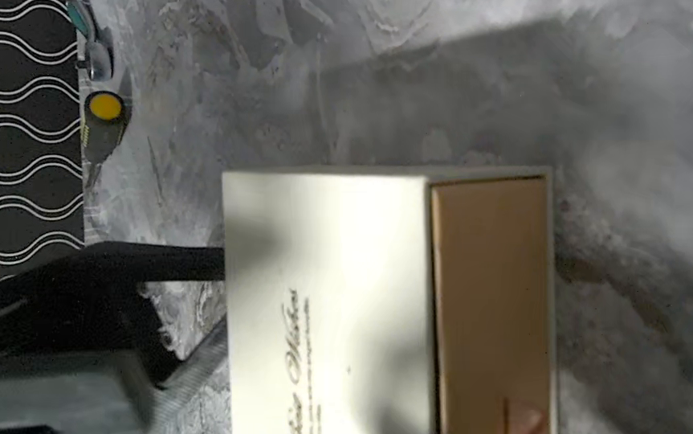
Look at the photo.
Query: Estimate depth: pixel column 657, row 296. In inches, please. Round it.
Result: 3 inches or so.
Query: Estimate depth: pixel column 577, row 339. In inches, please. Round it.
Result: 4 inches or so.
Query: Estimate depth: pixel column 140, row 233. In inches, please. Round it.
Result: 16 inches or so.
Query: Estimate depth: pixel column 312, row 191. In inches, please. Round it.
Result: 5 inches or so.
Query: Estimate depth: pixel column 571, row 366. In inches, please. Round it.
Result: 4 inches or so.
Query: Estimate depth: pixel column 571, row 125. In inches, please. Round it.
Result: 4 inches or so.
